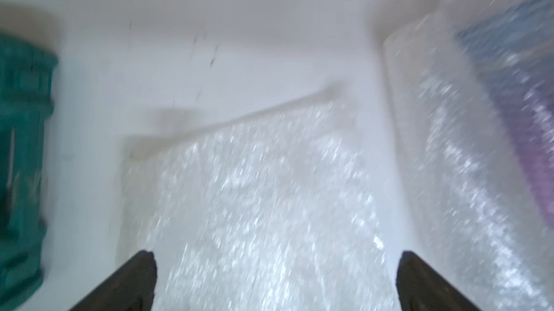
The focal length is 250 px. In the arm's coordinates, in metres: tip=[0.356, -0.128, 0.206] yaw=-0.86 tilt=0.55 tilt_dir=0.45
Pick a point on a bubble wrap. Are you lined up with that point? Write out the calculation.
Bubble wrap: pixel (249, 207)
Spot straight below the gripper: (250, 182)
Offset right in the image ≈ -0.001 m
Offset up in the image ≈ -0.027 m
Image right, in the arm's axes = (cos(yaw), sin(yaw)) = (cos(-0.86), sin(-0.86)) = (0.652, -0.758)
Image up, in the arm's axes = (-sin(yaw), cos(yaw)) = (0.758, 0.652)
Move = offset right × image right + offset up × image up = -0.001 × (0.652, -0.758) + (-0.027) × (0.758, 0.652) = (-0.021, -0.017) m
Goal = tip + move = (0.356, -0.128) + (-0.021, -0.017) = (0.335, -0.145) m
Distance to move = √((-0.021)² + (-0.017)²) = 0.027 m
Lined up (within 0.02 m)? 0.027 ≥ 0.02, so no
